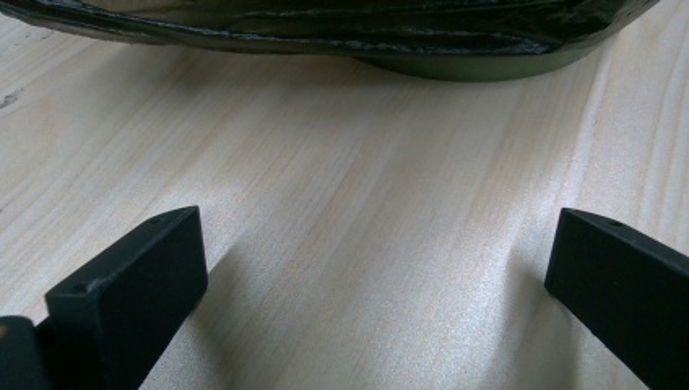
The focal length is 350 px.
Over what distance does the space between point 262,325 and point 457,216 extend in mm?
65

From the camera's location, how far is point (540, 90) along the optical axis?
0.131 meters

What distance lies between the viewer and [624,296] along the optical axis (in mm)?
67

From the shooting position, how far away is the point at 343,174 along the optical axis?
0.114 m

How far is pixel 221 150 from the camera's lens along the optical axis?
11.8 centimetres

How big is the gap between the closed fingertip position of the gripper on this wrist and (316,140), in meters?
0.033

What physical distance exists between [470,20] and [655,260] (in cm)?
7.7

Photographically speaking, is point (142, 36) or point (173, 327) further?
point (142, 36)

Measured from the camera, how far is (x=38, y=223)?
0.346ft

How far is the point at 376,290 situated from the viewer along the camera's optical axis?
98mm

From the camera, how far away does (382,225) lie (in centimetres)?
10.7

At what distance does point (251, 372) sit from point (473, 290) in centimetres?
6.3

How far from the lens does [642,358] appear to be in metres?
0.064

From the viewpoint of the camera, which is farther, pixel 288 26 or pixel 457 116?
pixel 457 116

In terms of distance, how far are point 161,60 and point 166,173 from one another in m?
0.052

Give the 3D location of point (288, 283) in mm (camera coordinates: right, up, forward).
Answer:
(-15, -25, 98)

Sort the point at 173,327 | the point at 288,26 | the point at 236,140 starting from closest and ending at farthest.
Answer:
the point at 173,327 → the point at 288,26 → the point at 236,140

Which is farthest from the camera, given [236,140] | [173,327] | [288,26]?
[236,140]

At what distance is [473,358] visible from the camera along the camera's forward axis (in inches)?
3.55

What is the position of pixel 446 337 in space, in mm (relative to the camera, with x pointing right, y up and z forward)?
(27, -38, 92)

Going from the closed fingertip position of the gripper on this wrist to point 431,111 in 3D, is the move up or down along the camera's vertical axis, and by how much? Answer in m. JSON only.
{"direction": "up", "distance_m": 0.036}

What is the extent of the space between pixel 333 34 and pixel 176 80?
66 mm

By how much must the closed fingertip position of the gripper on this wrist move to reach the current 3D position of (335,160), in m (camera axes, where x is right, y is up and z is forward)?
(-0.013, 0.018, 0.004)

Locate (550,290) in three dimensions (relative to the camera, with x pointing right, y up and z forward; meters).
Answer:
(0.057, -0.026, 0.096)

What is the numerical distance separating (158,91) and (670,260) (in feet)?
0.493

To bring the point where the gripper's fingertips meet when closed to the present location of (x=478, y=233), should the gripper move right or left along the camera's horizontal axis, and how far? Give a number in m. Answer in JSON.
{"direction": "right", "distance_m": 0.030}
